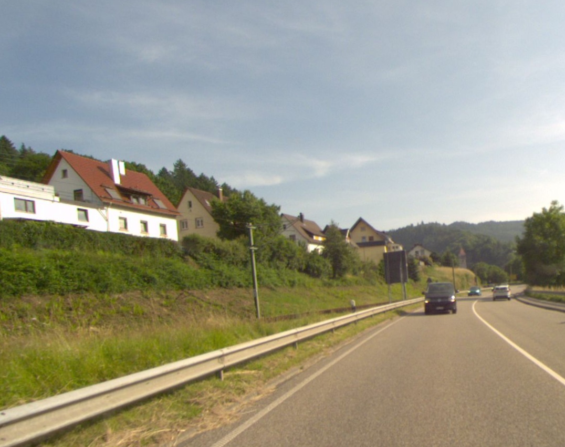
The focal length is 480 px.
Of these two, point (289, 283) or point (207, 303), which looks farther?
point (289, 283)

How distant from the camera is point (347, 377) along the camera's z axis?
9052mm

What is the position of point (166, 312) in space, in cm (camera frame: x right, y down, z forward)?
(-721, 603, 3487)

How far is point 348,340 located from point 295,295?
35.0 meters

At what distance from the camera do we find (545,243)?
172 feet

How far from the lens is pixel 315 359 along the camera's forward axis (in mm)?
11310

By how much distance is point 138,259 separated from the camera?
129 feet

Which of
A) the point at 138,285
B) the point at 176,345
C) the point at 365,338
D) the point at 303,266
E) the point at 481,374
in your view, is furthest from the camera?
the point at 303,266

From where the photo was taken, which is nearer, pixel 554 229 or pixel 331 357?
pixel 331 357

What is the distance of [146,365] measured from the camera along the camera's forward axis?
29.4ft

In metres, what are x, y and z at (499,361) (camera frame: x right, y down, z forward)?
(4.60, 2.92, 9.26)

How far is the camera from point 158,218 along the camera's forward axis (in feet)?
202

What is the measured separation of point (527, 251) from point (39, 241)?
177ft

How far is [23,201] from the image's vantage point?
49.2m

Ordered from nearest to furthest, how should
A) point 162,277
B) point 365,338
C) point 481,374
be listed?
point 481,374 → point 365,338 → point 162,277

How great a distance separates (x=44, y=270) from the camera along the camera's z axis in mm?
31874

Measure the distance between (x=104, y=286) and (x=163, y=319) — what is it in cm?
382

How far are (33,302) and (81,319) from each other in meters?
2.25

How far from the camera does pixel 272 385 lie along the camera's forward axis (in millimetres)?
8595

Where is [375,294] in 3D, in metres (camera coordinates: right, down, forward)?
(13.07, 9.86, 66.44)

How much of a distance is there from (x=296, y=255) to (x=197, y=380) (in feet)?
163

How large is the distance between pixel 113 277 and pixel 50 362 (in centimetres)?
2880
